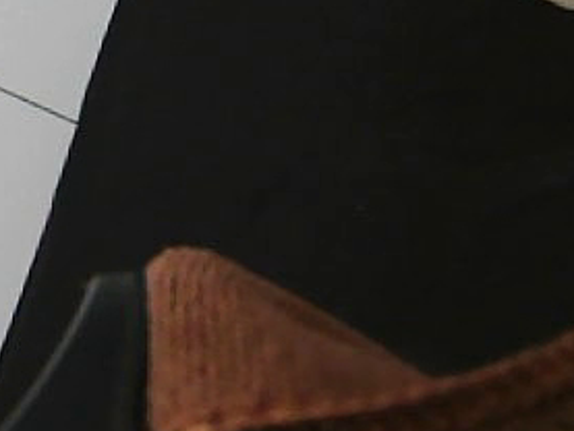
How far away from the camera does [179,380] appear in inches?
3.68

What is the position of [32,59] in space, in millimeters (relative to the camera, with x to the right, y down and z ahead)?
(-293, -178, 1148)

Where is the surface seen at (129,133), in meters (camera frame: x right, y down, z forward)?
(-0.170, -0.087, 1.105)

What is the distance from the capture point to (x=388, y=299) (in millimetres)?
771

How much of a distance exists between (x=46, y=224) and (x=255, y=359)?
44.05 inches

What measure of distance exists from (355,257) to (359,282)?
2.0 cm

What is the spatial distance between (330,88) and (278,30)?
0.112 m

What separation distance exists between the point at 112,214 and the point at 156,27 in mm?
222

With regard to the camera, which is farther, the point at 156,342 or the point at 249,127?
the point at 249,127

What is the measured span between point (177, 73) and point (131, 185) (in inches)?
5.06

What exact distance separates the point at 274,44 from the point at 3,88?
351 mm

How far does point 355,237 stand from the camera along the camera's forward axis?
2.667 feet

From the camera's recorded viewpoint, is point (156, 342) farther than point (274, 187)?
No

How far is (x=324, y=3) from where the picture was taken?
3.038 ft

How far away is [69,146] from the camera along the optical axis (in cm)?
119.3

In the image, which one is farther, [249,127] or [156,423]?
[249,127]

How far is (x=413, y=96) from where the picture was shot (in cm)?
81.2

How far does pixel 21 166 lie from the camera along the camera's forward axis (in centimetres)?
113.9

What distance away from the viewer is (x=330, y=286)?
2.682 ft

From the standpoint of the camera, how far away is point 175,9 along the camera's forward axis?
111.8cm

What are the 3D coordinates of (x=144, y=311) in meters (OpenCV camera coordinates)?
(-0.015, 0.010, 0.106)
